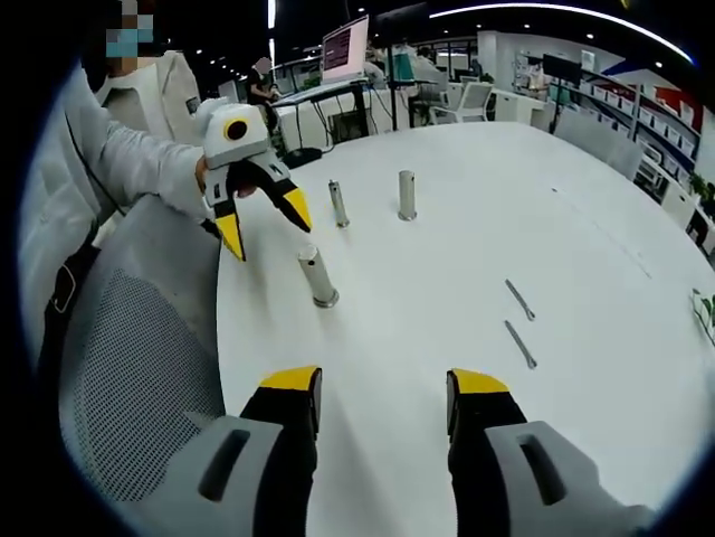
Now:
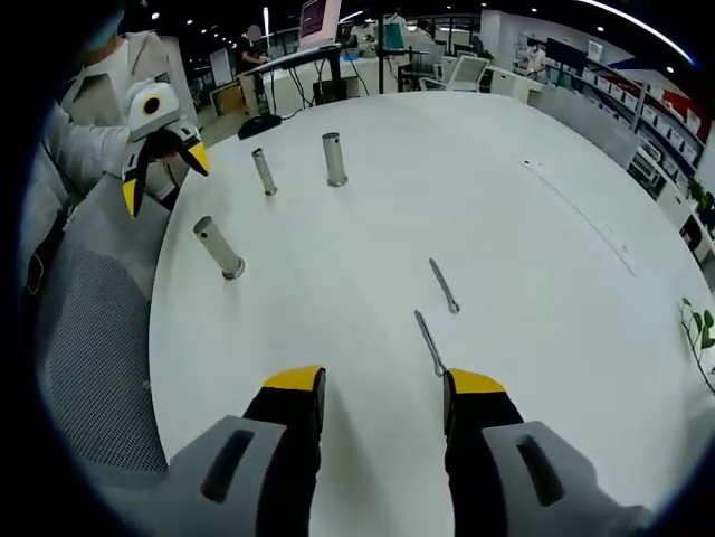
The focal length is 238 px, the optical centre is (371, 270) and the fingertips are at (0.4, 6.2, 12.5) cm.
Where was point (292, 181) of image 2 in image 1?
[360, 214]
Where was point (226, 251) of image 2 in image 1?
[324, 279]
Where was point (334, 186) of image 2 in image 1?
[405, 220]
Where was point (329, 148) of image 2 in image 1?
[404, 184]
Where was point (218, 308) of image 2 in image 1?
[317, 336]
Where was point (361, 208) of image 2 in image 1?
[432, 239]
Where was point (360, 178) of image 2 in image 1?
[425, 209]
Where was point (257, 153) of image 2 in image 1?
[334, 186]
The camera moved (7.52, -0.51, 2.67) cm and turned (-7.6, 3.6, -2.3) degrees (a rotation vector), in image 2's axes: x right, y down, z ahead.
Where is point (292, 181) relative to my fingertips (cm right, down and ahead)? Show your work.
Same point in image 1: (360, 214)
Lens distortion: too large to triangulate
Depth by eye ~ 29.0 cm
Right of the camera ~ -10.7 cm
Down from the camera ~ -11.9 cm
From the fingertips = (right, down, depth) - fingertips = (-10.7, -11.9, 29.0) - (0.4, 6.2, 12.5) = (-11.1, -18.1, 16.5) cm
Would closing now pinch that exact spot? no
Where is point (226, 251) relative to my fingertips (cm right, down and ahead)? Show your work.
Same point in image 1: (324, 279)
Lens distortion: too large to triangulate
Depth by eye ~ 18.5 cm
Right of the camera ~ -13.1 cm
Down from the camera ~ -1.8 cm
From the fingertips = (right, down, depth) - fingertips = (-13.1, -1.8, 18.5) - (0.4, 6.2, 12.5) = (-13.5, -8.0, 6.0) cm
Would closing now pinch that exact spot? no
